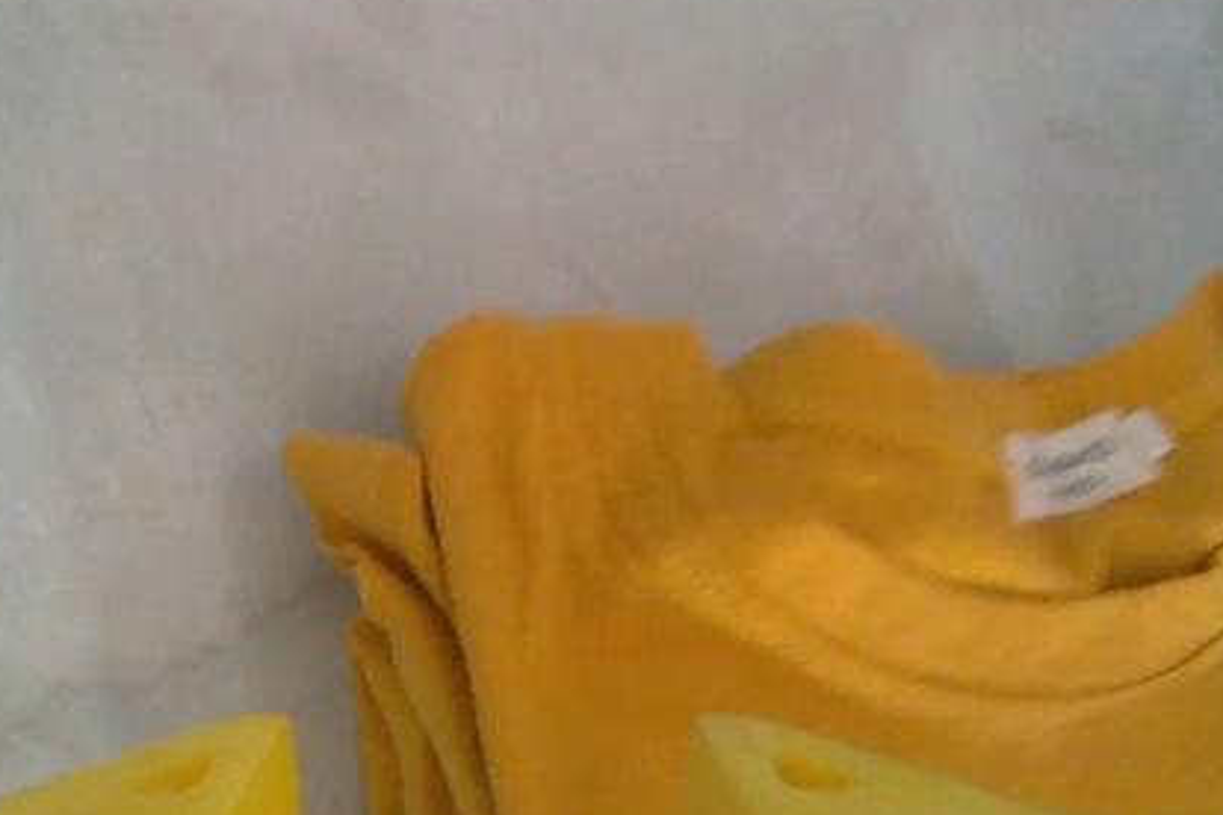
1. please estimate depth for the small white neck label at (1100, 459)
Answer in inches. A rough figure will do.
9 inches.
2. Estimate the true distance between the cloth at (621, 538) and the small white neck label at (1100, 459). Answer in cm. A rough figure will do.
12 centimeters.
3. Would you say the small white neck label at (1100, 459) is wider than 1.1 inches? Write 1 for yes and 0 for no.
0
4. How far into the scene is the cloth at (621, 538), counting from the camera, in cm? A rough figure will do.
18 centimeters.
